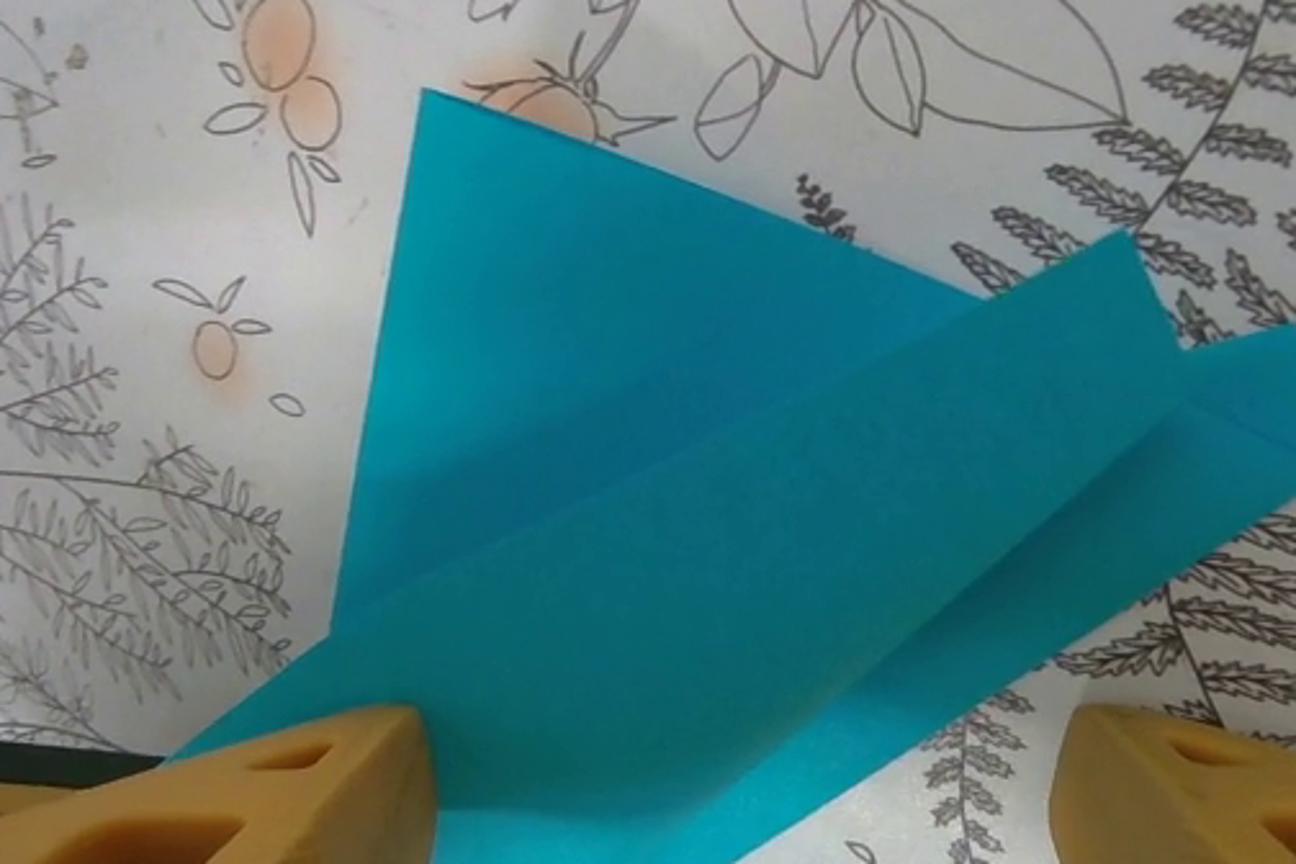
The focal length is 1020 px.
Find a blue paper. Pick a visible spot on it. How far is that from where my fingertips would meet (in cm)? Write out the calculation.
Where the fingertips would meet: at (752, 755), depth ≈ 9.4 cm
Blue paper: at (718, 489), depth ≈ 8.5 cm
Ahead = object depth - fingertip depth = 8.5 - 9.4 = -0.9 cm
Right of the fingertips ≈ -0.3 cm
Down from the fingertips ≈ -2.6 cm
Straight-line distance = sqrt(ahead^2 + right^2 + down^2) = sqrt((-0.9)^2 + (-0.3)^2 + (-2.6)^2) = 2.8 cm
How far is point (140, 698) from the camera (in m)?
0.156
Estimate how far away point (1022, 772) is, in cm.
9.6
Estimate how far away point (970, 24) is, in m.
0.087
